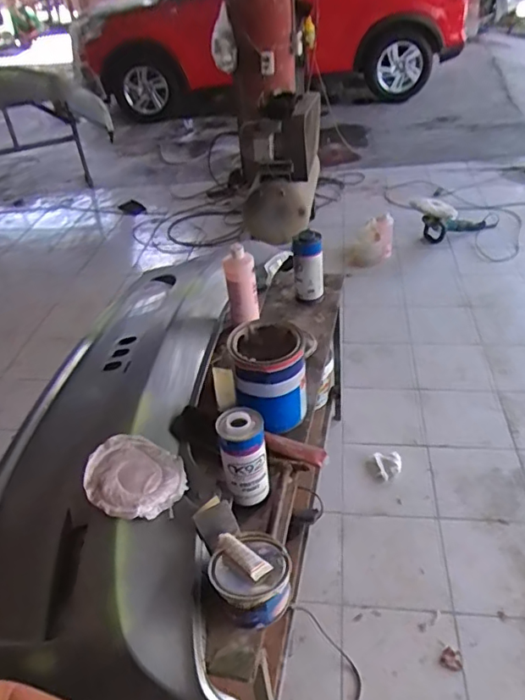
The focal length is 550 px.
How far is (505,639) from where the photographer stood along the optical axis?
1393mm

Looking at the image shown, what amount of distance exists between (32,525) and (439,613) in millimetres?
1074

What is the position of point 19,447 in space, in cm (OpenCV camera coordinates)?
(-51.7, 20.8, 115.9)

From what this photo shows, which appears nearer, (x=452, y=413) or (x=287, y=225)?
(x=452, y=413)

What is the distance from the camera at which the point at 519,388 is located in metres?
2.06

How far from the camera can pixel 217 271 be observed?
1.64 metres

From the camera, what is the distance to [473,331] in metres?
2.31

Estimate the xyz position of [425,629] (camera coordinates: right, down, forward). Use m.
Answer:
(0.428, 0.733, 1.435)

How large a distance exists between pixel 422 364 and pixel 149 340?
129.5 centimetres

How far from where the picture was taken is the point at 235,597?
0.83 metres

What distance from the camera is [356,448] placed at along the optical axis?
75.15 inches

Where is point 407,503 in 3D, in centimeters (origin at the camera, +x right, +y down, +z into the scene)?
(45.4, 48.0, 170.8)

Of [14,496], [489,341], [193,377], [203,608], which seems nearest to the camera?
[203,608]

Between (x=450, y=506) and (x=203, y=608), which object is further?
(x=450, y=506)

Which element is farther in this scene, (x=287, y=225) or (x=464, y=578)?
(x=287, y=225)

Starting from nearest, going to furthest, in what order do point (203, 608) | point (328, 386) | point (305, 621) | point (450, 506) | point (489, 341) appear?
point (203, 608), point (305, 621), point (450, 506), point (328, 386), point (489, 341)

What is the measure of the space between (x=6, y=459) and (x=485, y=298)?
2117 mm

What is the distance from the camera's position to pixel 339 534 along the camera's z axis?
1.66 meters

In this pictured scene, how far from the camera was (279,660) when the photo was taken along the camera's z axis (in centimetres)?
126.6

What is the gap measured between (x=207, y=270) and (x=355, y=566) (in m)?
0.97

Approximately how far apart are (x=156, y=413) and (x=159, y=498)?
0.21m

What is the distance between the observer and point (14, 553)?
961mm

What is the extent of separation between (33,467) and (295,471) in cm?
53.4
